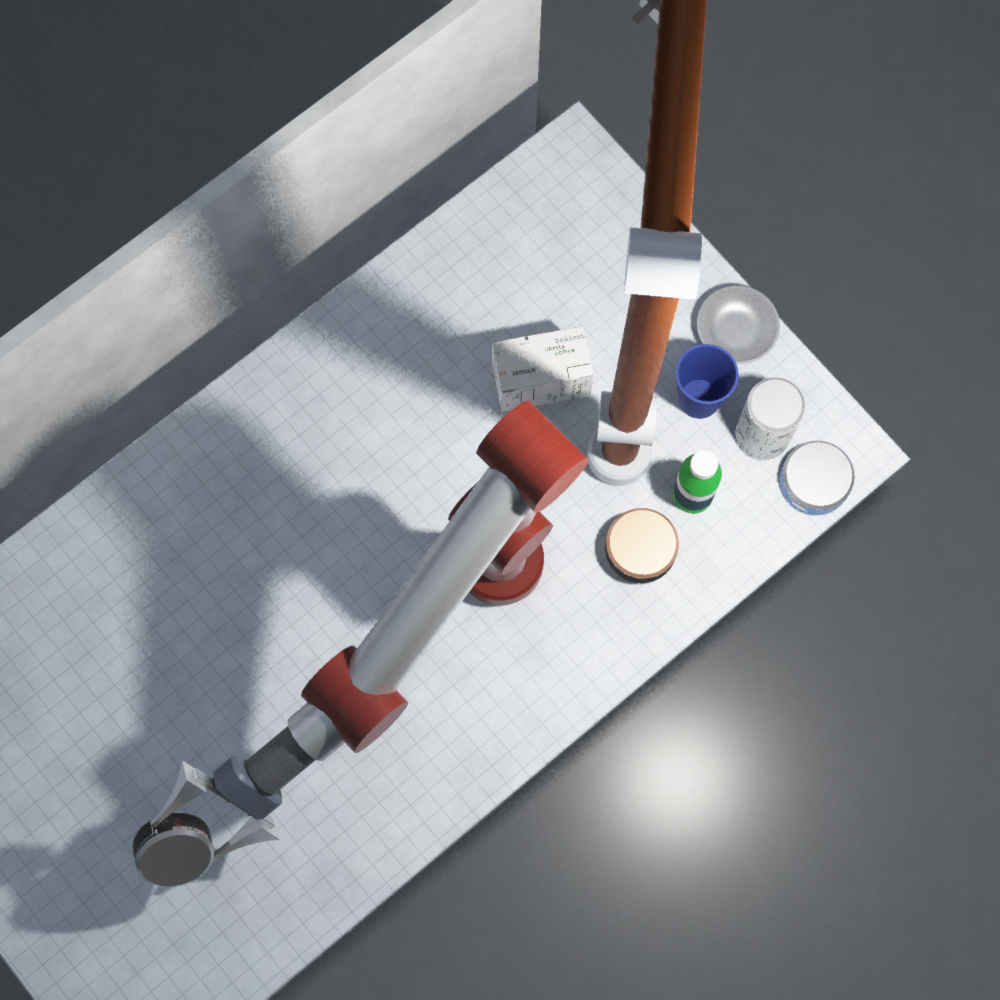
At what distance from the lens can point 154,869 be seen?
211.5 cm

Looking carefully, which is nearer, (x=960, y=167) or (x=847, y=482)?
(x=847, y=482)

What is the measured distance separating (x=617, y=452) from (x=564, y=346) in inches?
5.72

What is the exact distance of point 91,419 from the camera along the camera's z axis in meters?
2.442

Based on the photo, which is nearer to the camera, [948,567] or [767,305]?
[767,305]

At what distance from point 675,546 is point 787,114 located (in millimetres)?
1138

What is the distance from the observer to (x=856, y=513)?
2.976 m

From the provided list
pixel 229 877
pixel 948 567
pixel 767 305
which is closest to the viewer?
pixel 229 877

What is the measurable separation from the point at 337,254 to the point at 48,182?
767 mm

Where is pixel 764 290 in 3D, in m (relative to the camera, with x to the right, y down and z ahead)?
(0.417, -0.330, 3.070)

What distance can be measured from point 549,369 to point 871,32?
122.3cm

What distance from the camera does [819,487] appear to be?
2291 millimetres

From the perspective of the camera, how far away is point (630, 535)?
7.465 ft

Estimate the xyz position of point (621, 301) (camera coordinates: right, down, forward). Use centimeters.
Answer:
(14.9, -24.3, 238.8)

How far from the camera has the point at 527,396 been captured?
2311 millimetres

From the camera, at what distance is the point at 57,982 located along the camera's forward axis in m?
2.176

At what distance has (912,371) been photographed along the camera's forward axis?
9.959ft
